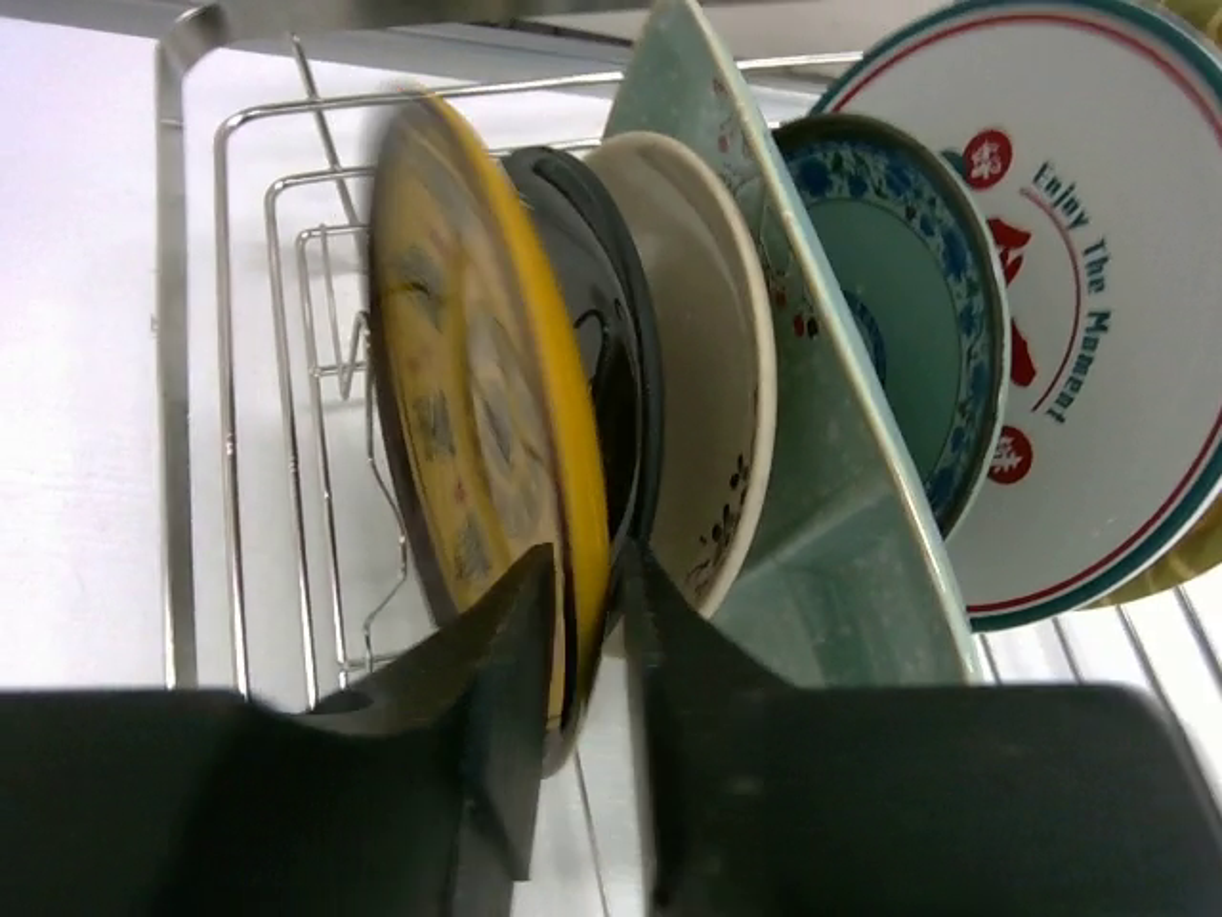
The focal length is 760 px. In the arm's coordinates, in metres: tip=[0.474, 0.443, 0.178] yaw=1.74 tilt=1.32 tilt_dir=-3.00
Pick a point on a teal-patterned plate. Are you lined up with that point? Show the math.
Teal-patterned plate: at (892, 214)
Spot straight below the gripper: (588, 561)
Gap right in the image ≈ 0.081 m
Gap up in the image ≈ 0.100 m
Image right, in the arm's axes = (cos(yaw), sin(yaw)) = (cos(1.74), sin(1.74)) = (-0.168, 0.986)
Image up, in the arm's axes = (-sin(yaw), cos(yaw)) = (-0.986, -0.168)
Move = gap right × image right + gap up × image up = 0.081 × (-0.168, 0.986) + 0.100 × (-0.986, -0.168) = (-0.112, 0.063) m
Goal = tip + move = (0.474, 0.443) + (-0.112, 0.063) = (0.362, 0.506) m
Length of the move = √((-0.112)² + 0.063²) = 0.129 m
Lined up (within 0.02 m)? 0.129 ≥ 0.02, so no
